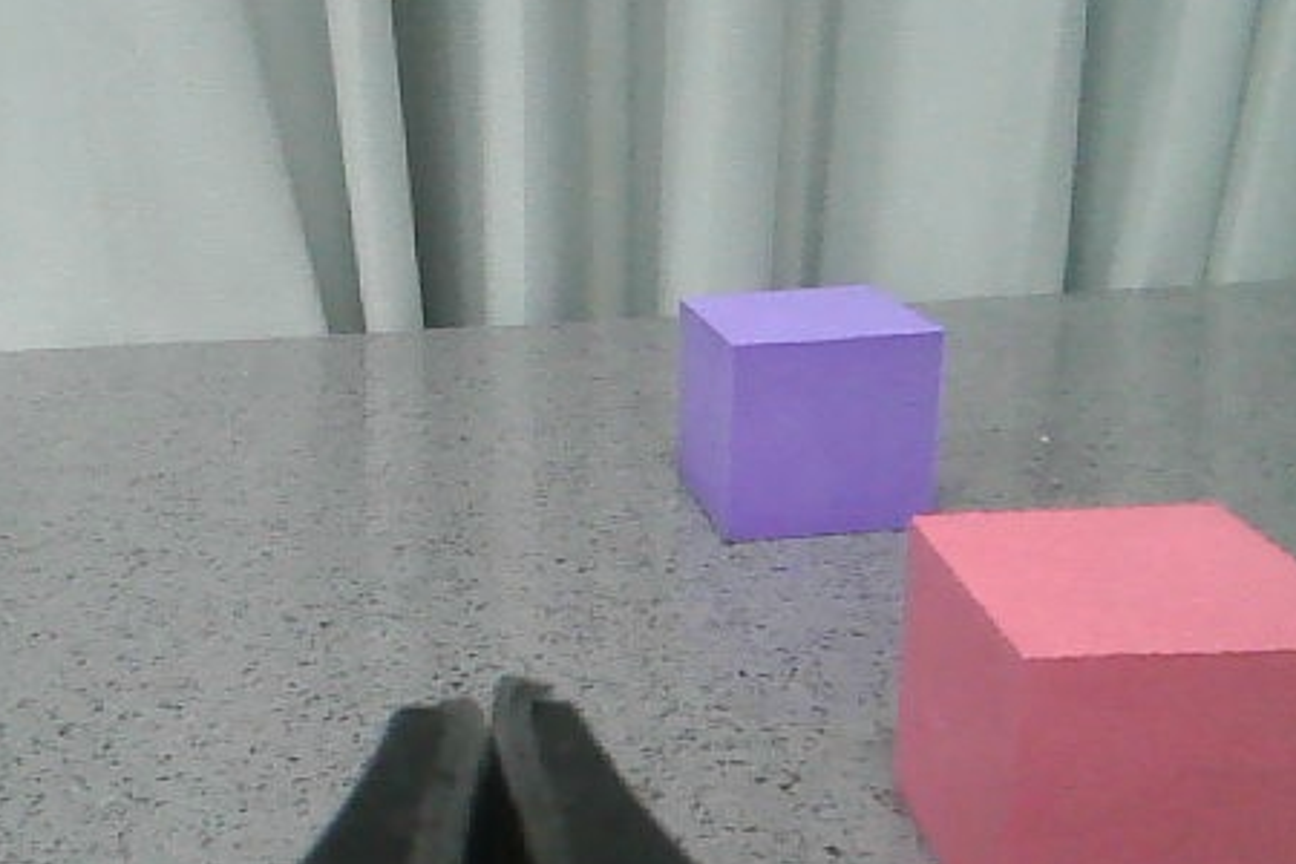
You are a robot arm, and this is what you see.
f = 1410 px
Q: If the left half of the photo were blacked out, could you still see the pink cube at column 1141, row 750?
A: yes
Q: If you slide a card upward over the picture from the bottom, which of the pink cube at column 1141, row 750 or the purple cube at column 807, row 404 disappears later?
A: the purple cube
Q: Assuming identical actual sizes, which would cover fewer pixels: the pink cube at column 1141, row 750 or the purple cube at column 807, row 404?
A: the purple cube
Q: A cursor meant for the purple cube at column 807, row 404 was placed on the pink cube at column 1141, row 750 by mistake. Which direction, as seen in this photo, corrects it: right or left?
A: left
